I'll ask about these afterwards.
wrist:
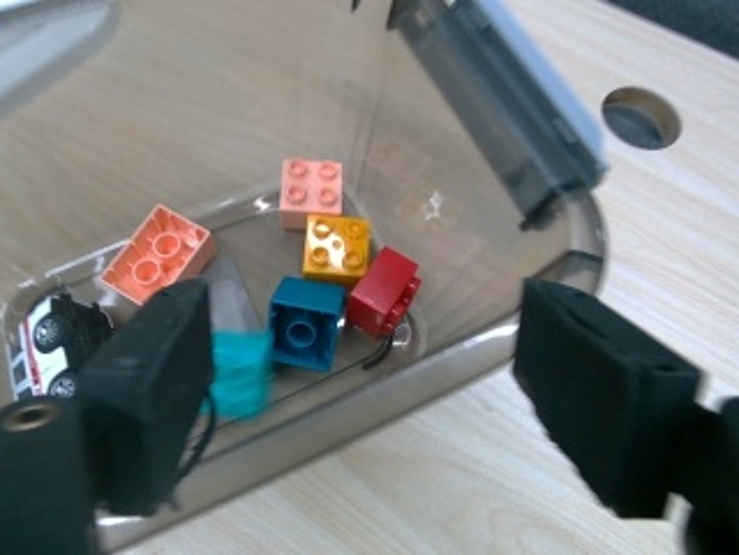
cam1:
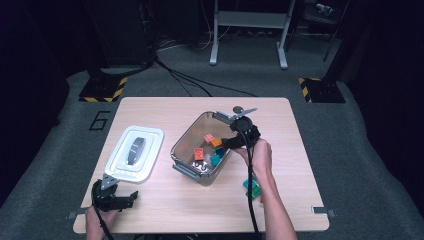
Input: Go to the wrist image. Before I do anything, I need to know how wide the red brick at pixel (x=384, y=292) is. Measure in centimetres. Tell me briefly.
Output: The red brick at pixel (x=384, y=292): about 2.5 centimeters.
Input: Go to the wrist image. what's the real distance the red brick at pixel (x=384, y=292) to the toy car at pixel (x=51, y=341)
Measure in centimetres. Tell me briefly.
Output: Roughly 14.3 centimeters in a straight line.
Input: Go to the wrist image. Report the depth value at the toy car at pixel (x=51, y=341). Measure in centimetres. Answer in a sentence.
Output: It's 20.6 centimeters away.
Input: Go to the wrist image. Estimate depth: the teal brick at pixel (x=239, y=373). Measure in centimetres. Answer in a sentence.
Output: The teal brick at pixel (x=239, y=373) sits about 22.1 centimeters away.
